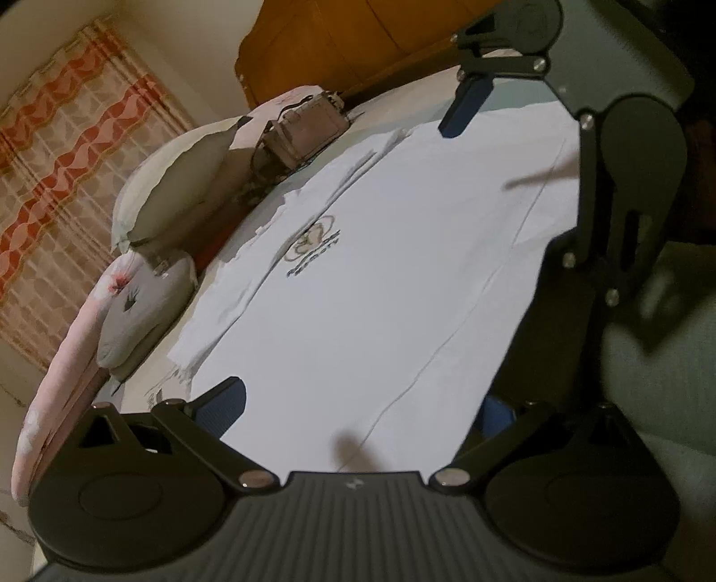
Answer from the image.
Input: distance camera the cream pillow located at x=175, y=188
Answer in centimeters.
Output: about 65.5 centimeters
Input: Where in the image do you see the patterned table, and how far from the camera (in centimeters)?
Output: The camera can't see the patterned table from here.
Input: Estimate depth: the printed chest logo. Answer in centimeters.
Output: about 37.9 centimeters
